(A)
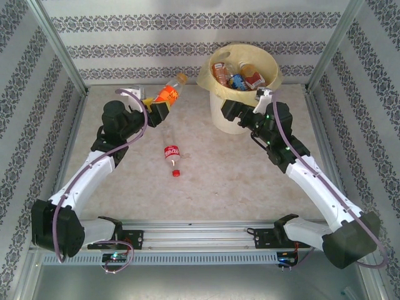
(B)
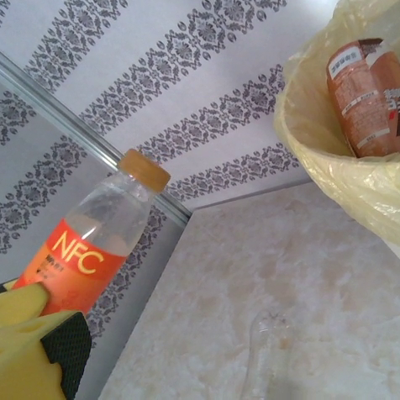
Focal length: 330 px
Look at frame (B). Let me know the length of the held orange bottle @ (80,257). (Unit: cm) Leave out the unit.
12.7

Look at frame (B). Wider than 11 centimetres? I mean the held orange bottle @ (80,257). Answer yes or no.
no

